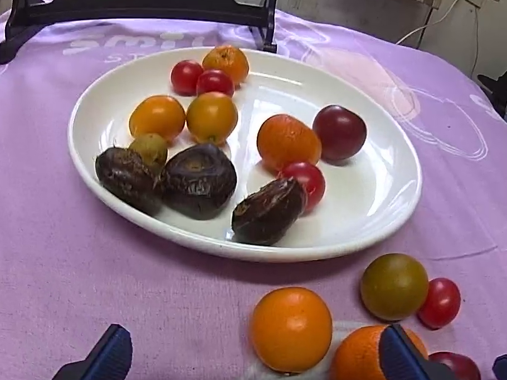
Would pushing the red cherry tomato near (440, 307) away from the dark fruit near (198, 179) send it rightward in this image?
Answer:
yes
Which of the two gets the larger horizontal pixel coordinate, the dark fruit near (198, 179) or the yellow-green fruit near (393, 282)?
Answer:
the yellow-green fruit
